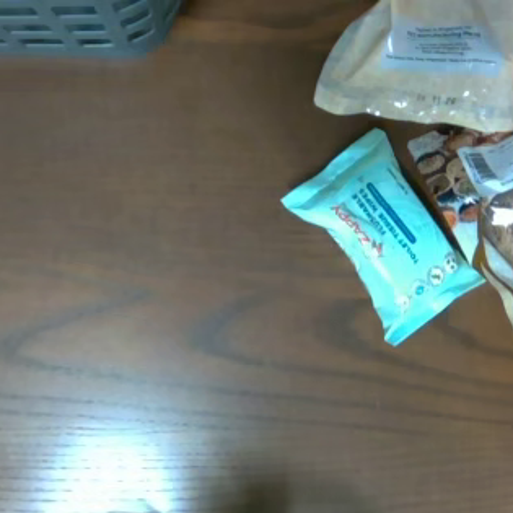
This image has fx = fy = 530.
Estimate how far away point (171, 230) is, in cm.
37.8
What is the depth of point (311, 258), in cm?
38.0
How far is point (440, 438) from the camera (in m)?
0.382
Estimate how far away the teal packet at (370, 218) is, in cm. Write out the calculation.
True size: about 12.4 cm
Edge pixels: (330, 164), (440, 312)
Size in pixels = sqrt((440 - 330)^2 + (312 - 164)^2) = 184 px
Depth = focal length * true size / size in pixels = 530 * 12.4 / 184 = 35.7 cm
